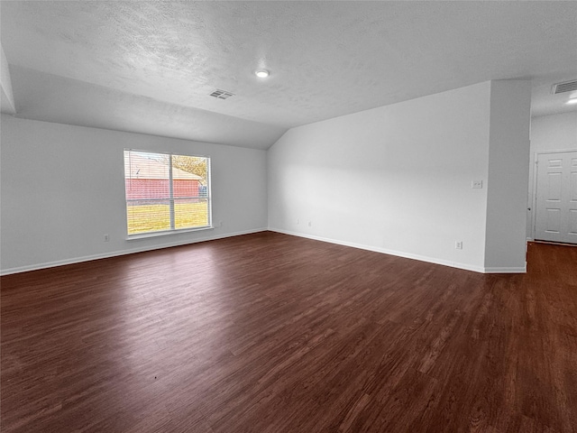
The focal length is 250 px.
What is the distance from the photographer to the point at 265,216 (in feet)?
25.6

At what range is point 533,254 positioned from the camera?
488 centimetres

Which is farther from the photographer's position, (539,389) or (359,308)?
(359,308)

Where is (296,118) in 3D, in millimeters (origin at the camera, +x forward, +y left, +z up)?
(5773, -174, 2217)

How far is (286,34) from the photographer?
253 centimetres

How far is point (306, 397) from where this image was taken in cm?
160

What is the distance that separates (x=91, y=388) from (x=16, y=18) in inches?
122

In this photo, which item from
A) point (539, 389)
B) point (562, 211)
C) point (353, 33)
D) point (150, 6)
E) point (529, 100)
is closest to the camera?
point (539, 389)

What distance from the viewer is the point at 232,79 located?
3592 mm

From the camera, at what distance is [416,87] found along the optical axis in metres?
3.92

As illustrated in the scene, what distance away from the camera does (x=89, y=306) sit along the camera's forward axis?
286 centimetres

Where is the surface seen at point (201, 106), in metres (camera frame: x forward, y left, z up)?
(4.75, 1.62, 2.04)

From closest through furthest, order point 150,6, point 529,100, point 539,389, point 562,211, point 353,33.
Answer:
point 539,389
point 150,6
point 353,33
point 529,100
point 562,211

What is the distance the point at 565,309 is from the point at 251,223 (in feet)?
20.6

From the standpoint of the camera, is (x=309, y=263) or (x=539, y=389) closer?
(x=539, y=389)

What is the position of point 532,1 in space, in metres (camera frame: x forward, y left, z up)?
(2.12, -2.03, 1.79)

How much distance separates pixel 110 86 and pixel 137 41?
5.15ft

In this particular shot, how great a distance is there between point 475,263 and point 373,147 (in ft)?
8.80

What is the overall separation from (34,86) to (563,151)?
954 cm

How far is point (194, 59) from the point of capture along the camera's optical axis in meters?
2.99

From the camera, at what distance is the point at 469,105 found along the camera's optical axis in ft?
12.8

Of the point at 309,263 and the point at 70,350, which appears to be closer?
the point at 70,350

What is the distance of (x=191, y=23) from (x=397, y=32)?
6.41 ft
